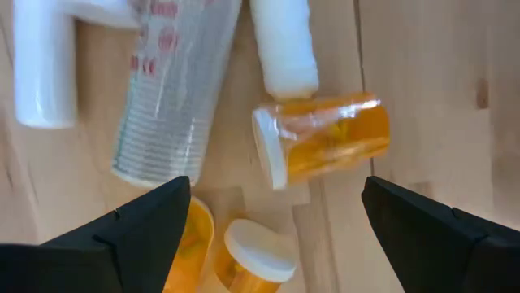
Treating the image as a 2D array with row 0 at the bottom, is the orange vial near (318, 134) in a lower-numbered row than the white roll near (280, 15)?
Yes

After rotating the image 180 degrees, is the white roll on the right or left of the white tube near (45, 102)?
Left

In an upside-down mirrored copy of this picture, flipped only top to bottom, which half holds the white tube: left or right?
Left

